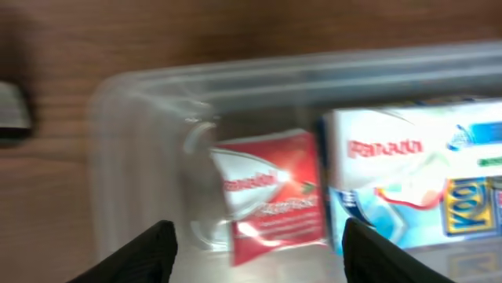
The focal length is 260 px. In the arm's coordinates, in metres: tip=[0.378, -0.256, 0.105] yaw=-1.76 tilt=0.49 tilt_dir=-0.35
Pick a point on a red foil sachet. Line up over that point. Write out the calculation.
Red foil sachet: pixel (270, 192)
Spot straight below the gripper: (241, 197)
Gap right in the picture ≈ 0.018 m
Gap up in the picture ≈ 0.002 m
Picture right, in the arm's axes = (cos(yaw), sin(yaw)) = (cos(-1.76), sin(-1.76)) = (-0.188, -0.982)
Picture up, in the arm's axes = (-sin(yaw), cos(yaw)) = (0.982, -0.188)
Move = gap right × picture right + gap up × picture up = 0.018 × (-0.188, -0.982) + 0.002 × (0.982, -0.188) = (-0.001, -0.018) m
Goal = tip + move = (0.378, -0.256) + (-0.001, -0.018) = (0.377, -0.274) m
Length of the move = √((-0.001)² + (-0.018)²) = 0.018 m
Already lined up (within 0.02 m)? 0.018 < 0.02, so yes
